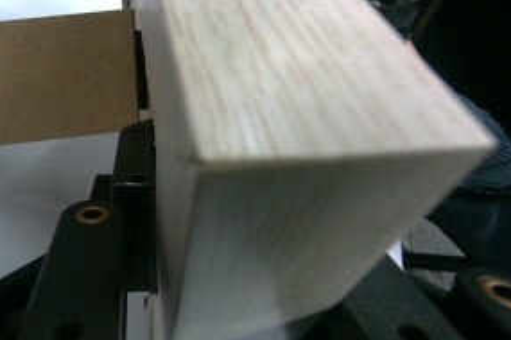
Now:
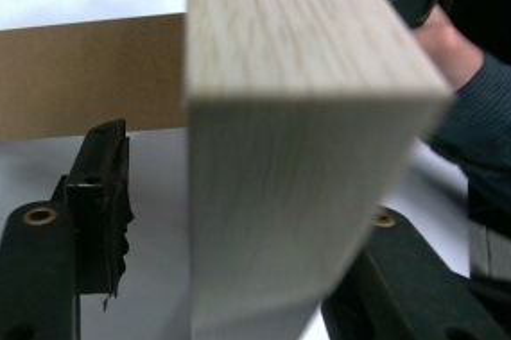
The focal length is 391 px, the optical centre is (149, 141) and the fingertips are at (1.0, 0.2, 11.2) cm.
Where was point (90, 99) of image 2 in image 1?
[24, 104]
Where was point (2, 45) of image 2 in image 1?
out of view
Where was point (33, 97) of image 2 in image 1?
out of view
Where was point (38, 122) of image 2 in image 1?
out of view
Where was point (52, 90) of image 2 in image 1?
out of view
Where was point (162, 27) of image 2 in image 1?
[98, 26]
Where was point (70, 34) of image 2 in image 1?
out of view
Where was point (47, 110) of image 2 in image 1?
out of view
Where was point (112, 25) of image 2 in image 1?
[43, 24]
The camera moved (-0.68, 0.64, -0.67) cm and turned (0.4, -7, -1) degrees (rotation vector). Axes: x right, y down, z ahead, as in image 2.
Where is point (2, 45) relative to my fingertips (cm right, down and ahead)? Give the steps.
Match in image 1: out of view, so can't triangulate
Estimated depth ≈ 19.3 cm
Right of the camera = (x - centre x) × depth / focal length = (2 - 149) × 19.3 / 391 = -7.3 cm
Down from the camera = (y - centre y) × depth / focal length = (45 - 141) × 19.3 / 391 = -4.7 cm
From the fingertips = (right, down, depth) - fingertips = (-7.3, -4.7, 19.3) - (1.0, 0.2, 11.2) = (-8.3, -4.9, 8.1) cm
Is that point where the fingertips would close? no
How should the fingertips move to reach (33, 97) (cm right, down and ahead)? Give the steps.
Match in image 1: out of view, so can't triangulate
Estimated depth ≈ 19.8 cm
Right of the camera = (x - centre x) × depth / focal length = (33 - 149) × 19.8 / 391 = -5.9 cm
Down from the camera = (y - centre y) × depth / focal length = (97 - 141) × 19.8 / 391 = -2.2 cm
From the fingertips = (right, down, depth) - fingertips = (-5.9, -2.2, 19.8) - (1.0, 0.2, 11.2) = (-6.9, -2.4, 8.6) cm
Is that point where the fingertips would close? no
